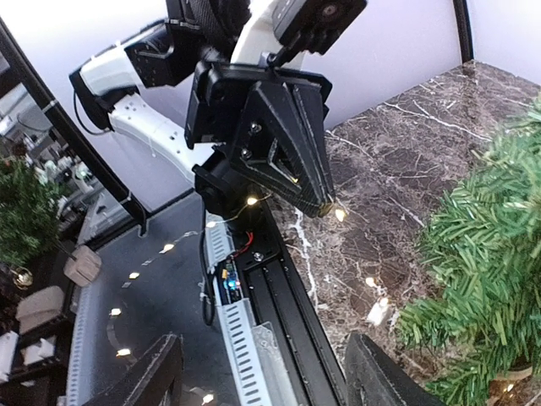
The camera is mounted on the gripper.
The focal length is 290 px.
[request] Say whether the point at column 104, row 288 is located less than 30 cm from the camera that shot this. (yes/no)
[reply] no
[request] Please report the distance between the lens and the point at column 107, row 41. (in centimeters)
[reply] 44.3 cm
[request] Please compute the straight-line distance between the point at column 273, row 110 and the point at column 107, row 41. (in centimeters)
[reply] 49.4 cm
